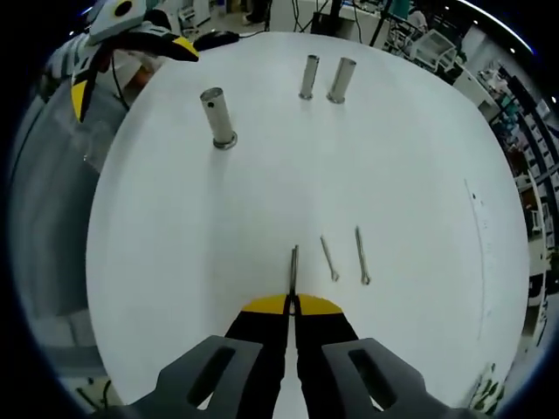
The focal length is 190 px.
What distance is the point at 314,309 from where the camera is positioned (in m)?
0.092

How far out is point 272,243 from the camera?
151 mm

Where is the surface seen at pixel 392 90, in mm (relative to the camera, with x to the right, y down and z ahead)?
(196, -231, 248)

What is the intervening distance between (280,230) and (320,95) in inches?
7.58

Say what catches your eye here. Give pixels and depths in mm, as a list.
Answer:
- cotter pin (293,267): 146 mm

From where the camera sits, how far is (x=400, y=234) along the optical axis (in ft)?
0.536

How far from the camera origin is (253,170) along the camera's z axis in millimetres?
170

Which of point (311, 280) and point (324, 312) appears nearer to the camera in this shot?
point (324, 312)

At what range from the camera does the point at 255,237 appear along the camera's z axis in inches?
5.97

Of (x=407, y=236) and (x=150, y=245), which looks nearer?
(x=150, y=245)

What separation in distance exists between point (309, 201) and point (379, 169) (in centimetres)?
9.2

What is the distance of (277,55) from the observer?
0.249 metres

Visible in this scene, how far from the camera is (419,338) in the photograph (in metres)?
0.130

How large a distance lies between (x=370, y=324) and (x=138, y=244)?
0.769 ft

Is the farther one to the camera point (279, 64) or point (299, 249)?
point (279, 64)

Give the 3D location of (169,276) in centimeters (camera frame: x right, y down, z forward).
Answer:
(-10.5, 5.5, 13.4)

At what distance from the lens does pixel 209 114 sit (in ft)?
0.431

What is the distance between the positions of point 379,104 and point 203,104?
9.76 inches
